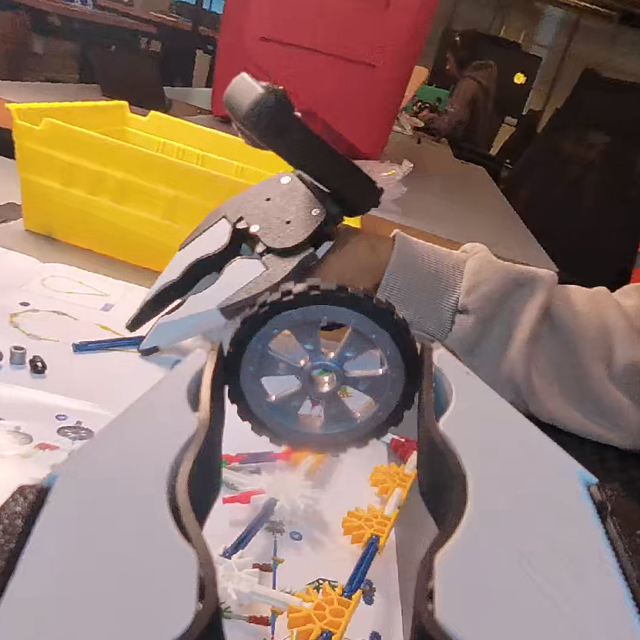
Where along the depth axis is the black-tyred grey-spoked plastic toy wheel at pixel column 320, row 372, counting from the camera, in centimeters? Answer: 14.2 cm
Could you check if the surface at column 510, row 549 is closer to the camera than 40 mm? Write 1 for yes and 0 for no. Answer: 0
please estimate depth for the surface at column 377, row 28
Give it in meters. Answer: 1.086 m
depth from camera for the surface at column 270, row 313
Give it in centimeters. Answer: 13.6 cm
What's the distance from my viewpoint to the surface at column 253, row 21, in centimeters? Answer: 108.0 cm
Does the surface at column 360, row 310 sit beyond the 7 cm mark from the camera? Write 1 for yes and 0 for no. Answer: 1
